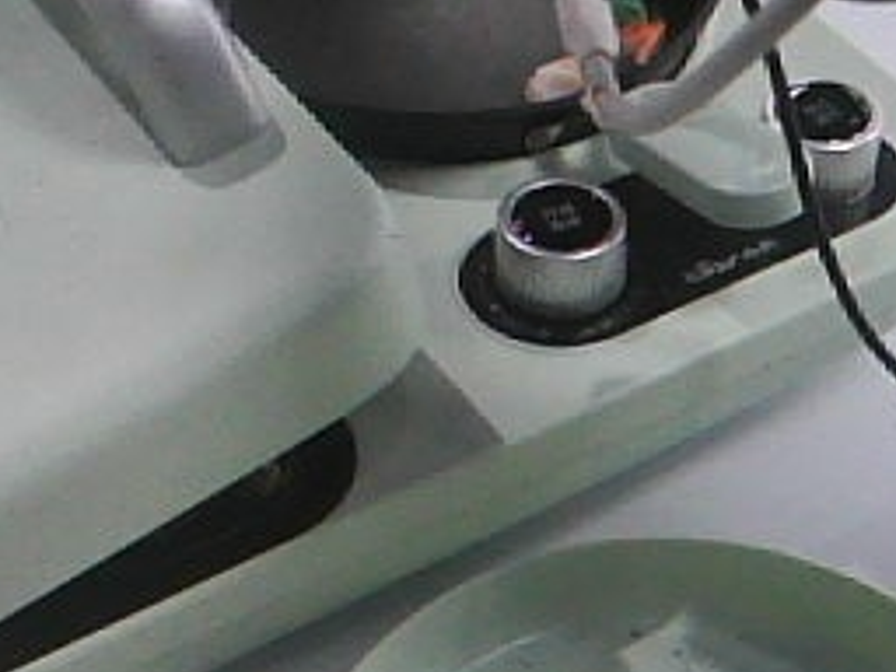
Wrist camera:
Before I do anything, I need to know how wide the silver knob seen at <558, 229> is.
3 centimeters
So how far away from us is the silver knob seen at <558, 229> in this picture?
43 centimeters
